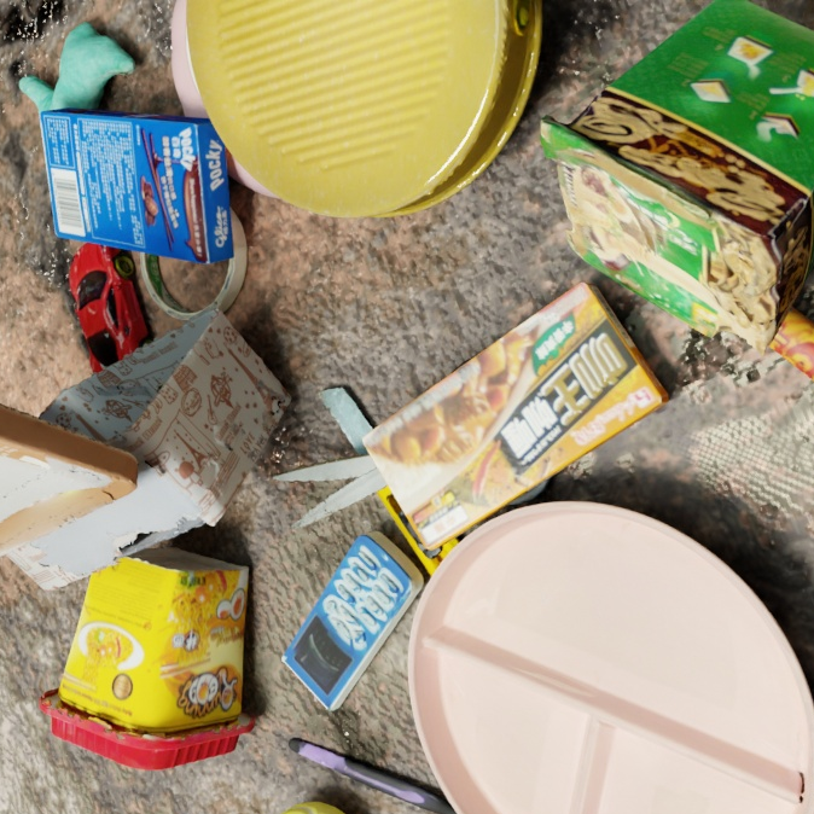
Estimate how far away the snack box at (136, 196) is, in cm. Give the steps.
Edges: (49, 186), (229, 186)
True span ≈ 11.5 cm
Span in the image = 229 - 49 = 180 px
Focal length ≈ 1110 px
Depth = focal length × true span / span in the image = 1110 × 11.5 / 180 = 70.9 cm
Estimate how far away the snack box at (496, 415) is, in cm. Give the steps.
Edges: (392, 494), (631, 336)
True span ≈ 15.3 cm
Span in the image = √((631 - 392)² + (494 - 336)²) = 287 px
Depth = focal length × true span / span in the image = 1110 × 15.3 / 287 = 59.2 cm
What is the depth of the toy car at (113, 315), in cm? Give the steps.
Edges: (86, 242), (117, 361)
True span ≈ 8.5 cm
Span in the image = √((117 - 86)² + (361 - 242)²) = 123 px
Depth = focal length × true span / span in the image = 1110 × 8.5 / 123 = 76.7 cm
